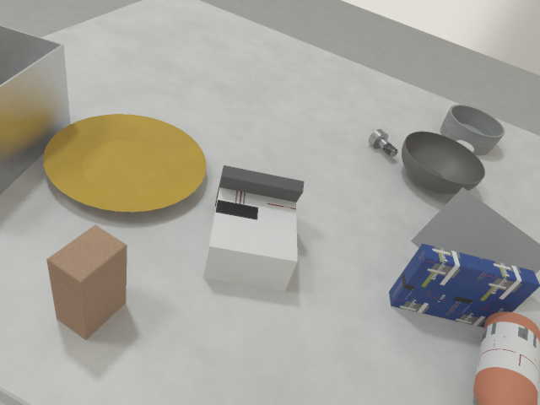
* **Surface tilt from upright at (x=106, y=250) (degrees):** 90
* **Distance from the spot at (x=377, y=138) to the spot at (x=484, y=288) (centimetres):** 31.9
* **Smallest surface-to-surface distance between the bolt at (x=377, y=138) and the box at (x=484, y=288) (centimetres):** 26.4
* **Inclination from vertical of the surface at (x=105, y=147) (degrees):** 88
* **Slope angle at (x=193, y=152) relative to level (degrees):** 19
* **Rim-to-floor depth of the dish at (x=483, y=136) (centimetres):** 3.4
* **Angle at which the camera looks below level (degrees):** 41
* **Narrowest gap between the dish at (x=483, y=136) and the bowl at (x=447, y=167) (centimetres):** 7.6
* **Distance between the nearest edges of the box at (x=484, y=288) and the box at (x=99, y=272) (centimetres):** 27.8
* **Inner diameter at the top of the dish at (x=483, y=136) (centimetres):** 9.6
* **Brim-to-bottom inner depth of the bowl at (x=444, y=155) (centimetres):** 4.6
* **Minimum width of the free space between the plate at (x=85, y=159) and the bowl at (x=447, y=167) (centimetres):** 29.4
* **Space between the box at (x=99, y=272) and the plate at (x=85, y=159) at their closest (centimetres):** 8.2
